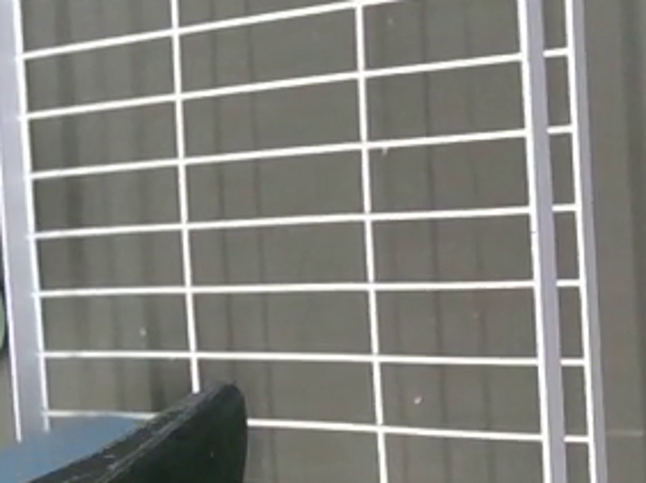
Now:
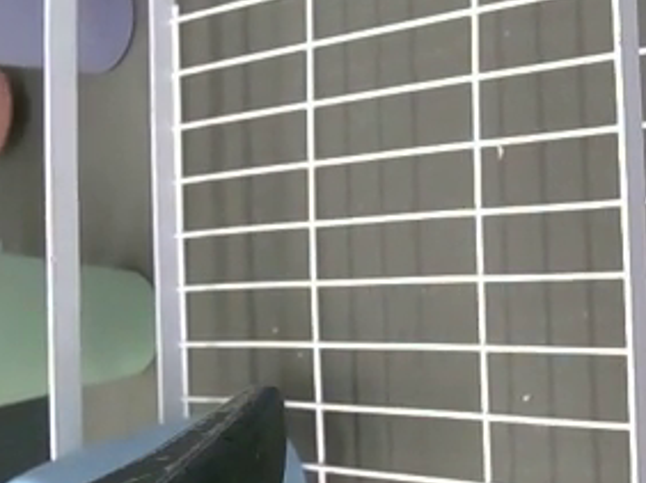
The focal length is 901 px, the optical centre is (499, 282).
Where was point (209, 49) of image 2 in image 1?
[57, 29]
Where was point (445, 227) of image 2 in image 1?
[331, 232]
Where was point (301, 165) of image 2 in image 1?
[169, 163]
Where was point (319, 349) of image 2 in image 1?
[197, 358]
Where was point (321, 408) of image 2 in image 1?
hidden
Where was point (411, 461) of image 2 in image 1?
[299, 474]
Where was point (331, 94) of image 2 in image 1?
[200, 86]
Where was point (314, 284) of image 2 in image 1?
[190, 291]
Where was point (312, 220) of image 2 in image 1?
[185, 222]
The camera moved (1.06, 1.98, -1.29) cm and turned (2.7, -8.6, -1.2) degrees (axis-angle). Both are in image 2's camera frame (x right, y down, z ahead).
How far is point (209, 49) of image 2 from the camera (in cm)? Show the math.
Same point in image 1: (57, 29)
Lens distortion: small
With the camera's turn undone = (57, 29) rotated by (-2.7, 8.6, 1.2) degrees = (223, 80)
Parallax in y = 80 − 49 = 31 px
Pixels from centre = 80 − 282 = -202 px
Depth = (focal length × move down − pixels from centre × move ahead) ÷ parallax = (901 × 1.98 − (-202) × (-1.29)) ÷ 31 = (1783.98 − 260.58) ÷ 31 = 1523.4 ÷ 31 = 49.1 cm
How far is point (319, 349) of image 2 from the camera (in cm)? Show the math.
Same point in image 1: (197, 358)
Lens distortion: small
With the camera's turn undone = (197, 358) rotated by (-2.7, 8.6, 1.2) degrees = (338, 393)
Parallax in y = 393 − 349 = 44 px
Pixels from centre = 393 − 282 = 111 px
Depth = (focal length × move down − pixels from centre × move ahead) ÷ parallax = (901 × 1.98 − 111 × (-1.29)) ÷ 44 = (1783.98 − (-143.19)) ÷ 44 = 1927.17 ÷ 44 = 43.8 cm
